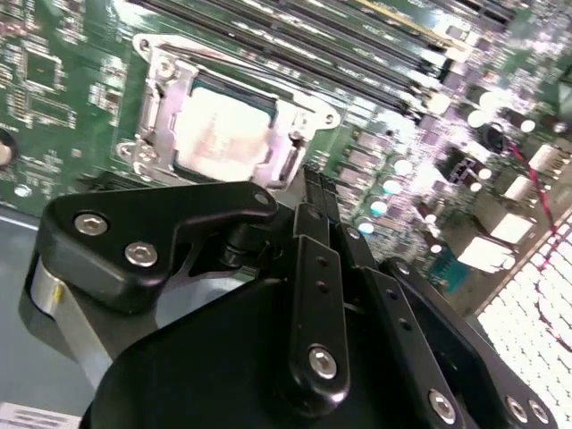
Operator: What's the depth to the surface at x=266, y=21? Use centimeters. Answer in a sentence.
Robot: From the lens, the surface at x=266, y=21 is about 15.6 centimeters away.
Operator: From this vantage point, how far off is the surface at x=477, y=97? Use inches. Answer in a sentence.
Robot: The distance from the camera to the surface at x=477, y=97 is 6.6 inches.
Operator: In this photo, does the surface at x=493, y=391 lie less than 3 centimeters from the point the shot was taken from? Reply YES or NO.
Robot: NO
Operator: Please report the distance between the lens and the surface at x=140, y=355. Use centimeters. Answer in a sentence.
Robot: Along the camera's viewing axis, the surface at x=140, y=355 is 5.7 centimeters out.
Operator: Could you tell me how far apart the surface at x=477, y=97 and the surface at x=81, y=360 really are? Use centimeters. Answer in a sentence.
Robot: The vector from the surface at x=477, y=97 to the surface at x=81, y=360 has a length of 18.5 centimeters.
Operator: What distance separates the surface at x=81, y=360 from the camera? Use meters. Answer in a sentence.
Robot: The distance between the lens and the surface at x=81, y=360 is 0.069 meters.
